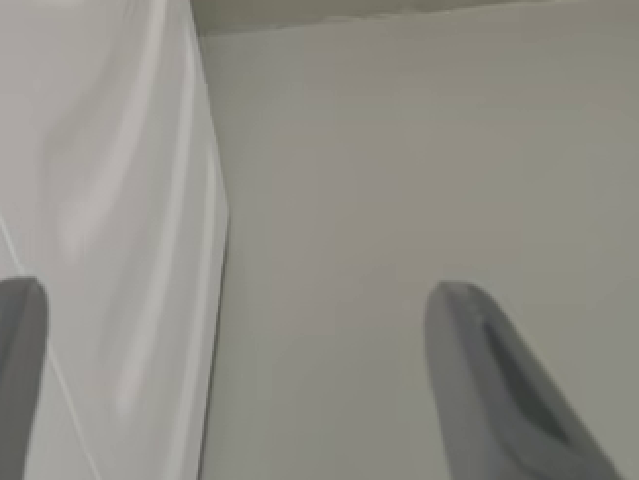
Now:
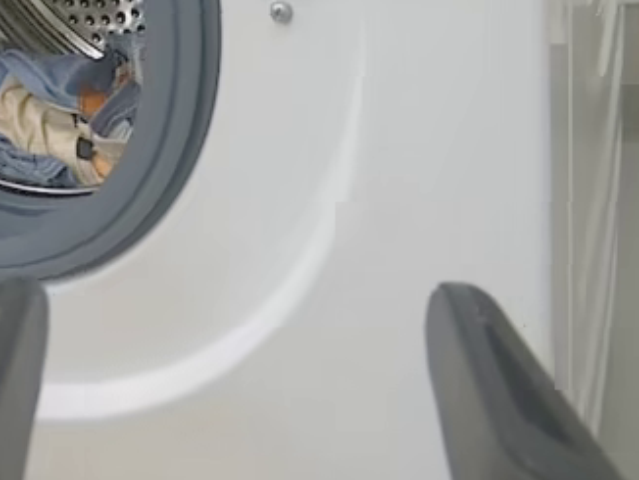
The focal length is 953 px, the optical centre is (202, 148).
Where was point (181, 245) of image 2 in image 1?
out of view
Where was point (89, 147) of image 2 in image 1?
out of view
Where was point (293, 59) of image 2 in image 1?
out of view
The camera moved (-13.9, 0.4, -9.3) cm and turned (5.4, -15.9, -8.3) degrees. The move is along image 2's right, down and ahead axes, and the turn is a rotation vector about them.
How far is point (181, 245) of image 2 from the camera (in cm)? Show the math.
Match in image 1: out of view, so can't triangulate
Depth ≈ 43.5 cm
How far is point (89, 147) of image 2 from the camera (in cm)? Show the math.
Match in image 1: out of view, so can't triangulate
Depth ≈ 56.4 cm
